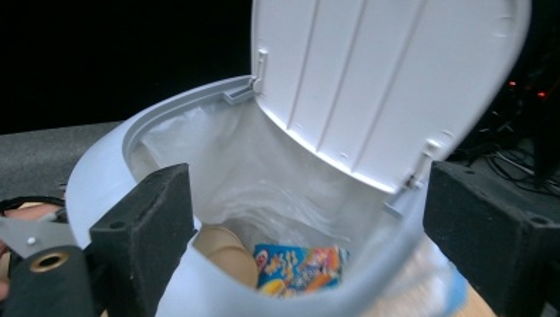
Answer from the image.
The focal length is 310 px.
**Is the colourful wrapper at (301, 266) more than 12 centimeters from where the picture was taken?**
Yes

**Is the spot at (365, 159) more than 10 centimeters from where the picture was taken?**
Yes

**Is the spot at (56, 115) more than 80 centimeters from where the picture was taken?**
Yes

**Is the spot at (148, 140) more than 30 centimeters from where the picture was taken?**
No

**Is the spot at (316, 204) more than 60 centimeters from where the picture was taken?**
No

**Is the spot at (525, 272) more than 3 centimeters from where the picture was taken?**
Yes

